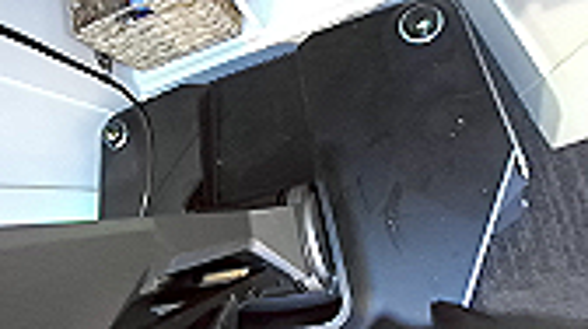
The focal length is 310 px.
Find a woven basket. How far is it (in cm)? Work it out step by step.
Location: (145, 33)
Opposite edges: (78, 35), (232, 35)
Size in the image = 232 - 78 = 154 px
Real size ~ 32.5 cm
Distance from the camera = focal length * real size / size in the image = 310 * 32.5 / 154 = 65.4 cm
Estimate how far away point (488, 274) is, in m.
0.585
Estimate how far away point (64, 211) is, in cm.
59.1
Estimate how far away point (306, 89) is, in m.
0.465
